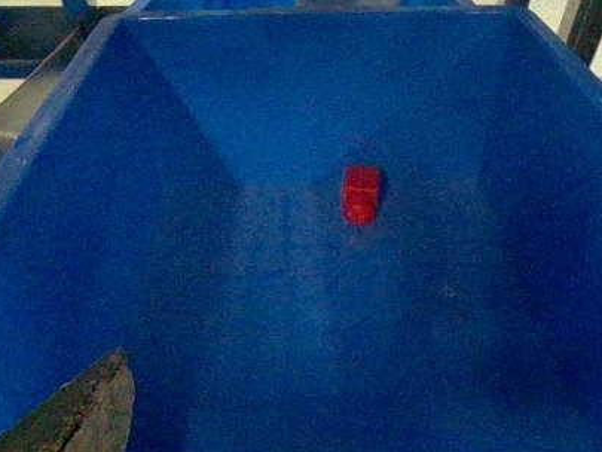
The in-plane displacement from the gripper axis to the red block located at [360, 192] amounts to 1.6 cm right and 16.3 cm down.
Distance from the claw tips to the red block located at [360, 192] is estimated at 44.4 cm.
